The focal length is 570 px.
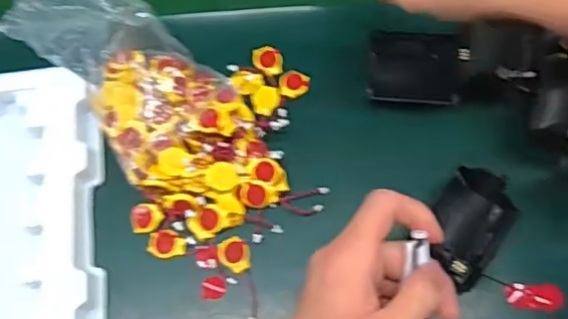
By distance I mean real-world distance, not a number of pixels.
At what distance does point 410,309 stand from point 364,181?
0.143m

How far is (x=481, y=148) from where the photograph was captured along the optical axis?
0.416 metres

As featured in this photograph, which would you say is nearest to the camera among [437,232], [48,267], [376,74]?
[437,232]

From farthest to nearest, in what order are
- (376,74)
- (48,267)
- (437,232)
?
1. (376,74)
2. (48,267)
3. (437,232)

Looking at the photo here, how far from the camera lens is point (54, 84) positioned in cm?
41.6

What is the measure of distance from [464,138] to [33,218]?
312mm

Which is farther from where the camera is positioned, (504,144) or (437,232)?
(504,144)

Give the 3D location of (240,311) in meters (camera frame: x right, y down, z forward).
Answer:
(-0.029, 0.102, 0.379)

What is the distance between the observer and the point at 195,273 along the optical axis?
0.387 m

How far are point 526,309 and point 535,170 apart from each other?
99 millimetres

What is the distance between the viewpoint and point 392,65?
41.5 centimetres

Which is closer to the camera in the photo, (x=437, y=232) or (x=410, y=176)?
(x=437, y=232)

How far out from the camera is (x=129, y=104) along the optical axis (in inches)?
15.39

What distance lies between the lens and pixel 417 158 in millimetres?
421

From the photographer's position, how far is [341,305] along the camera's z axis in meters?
0.280

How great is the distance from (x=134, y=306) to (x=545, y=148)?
308 millimetres

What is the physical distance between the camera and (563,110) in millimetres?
414

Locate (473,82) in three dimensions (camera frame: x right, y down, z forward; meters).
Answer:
(0.137, -0.056, 0.410)

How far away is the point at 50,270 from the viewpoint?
1.233 feet

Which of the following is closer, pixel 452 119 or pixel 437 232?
pixel 437 232

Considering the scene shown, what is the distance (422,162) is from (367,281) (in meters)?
0.158

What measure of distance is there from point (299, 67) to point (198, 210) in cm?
14.2

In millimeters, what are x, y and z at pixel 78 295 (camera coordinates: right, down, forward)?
(-132, 87, 364)
